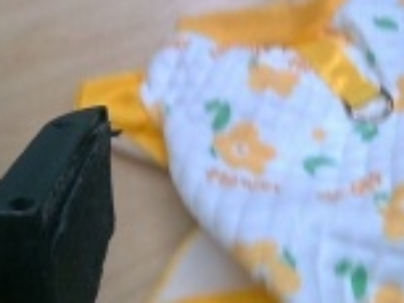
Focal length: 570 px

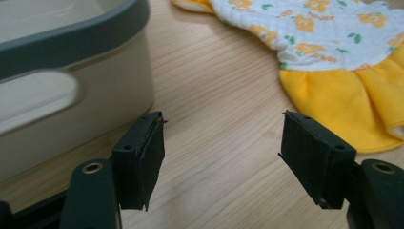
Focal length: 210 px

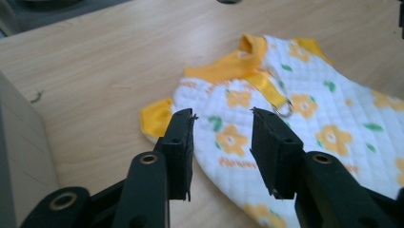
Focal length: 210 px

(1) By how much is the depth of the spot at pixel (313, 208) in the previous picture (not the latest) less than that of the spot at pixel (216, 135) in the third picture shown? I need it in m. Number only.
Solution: 0.053
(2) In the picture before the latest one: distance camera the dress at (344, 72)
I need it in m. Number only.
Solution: 0.188
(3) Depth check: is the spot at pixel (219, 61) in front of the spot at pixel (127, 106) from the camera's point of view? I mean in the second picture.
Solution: Nope
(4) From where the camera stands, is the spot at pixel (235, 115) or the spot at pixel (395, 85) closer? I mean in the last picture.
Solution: spot at pixel (235, 115)
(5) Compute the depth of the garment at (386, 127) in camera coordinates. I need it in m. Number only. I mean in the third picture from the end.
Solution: 0.262
